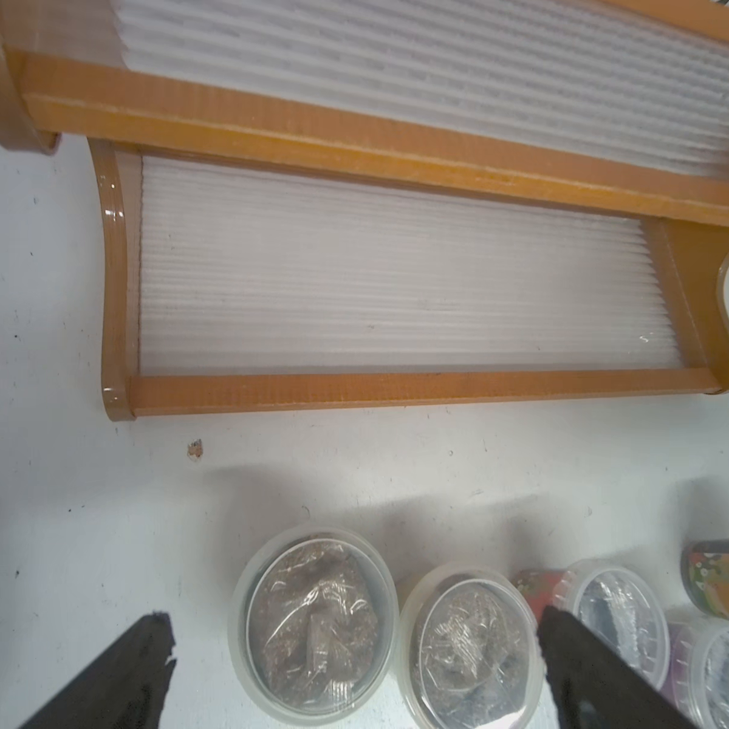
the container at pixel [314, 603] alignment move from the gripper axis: 0.011 m to the left, 0.083 m down.
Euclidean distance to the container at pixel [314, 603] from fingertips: 0.108 m.
